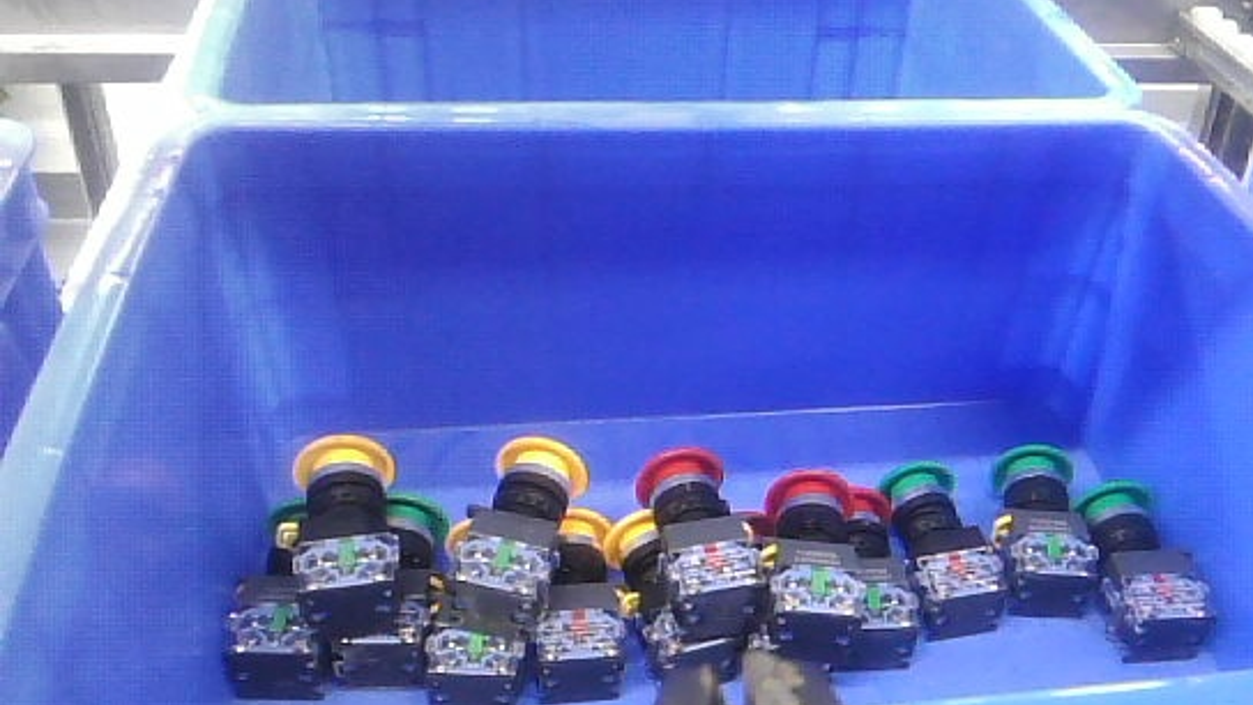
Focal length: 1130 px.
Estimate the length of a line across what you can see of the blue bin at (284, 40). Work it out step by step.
Physical span: about 42.5 cm
Opposite edges: (199, 43), (1090, 43)
Apparent span = 1090 - 199 = 891 px
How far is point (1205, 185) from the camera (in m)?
0.472
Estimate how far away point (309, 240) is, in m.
0.478
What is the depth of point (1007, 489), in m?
0.526
